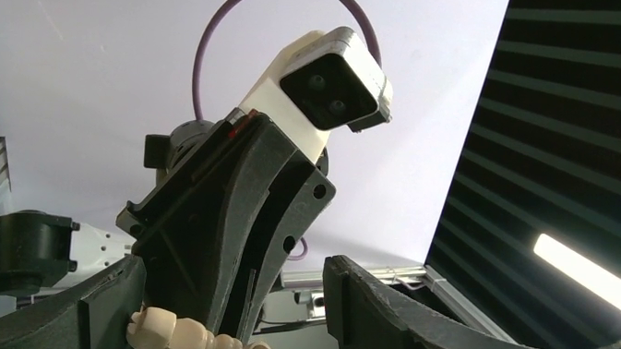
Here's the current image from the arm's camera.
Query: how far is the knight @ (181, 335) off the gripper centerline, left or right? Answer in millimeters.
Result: 17 millimeters left
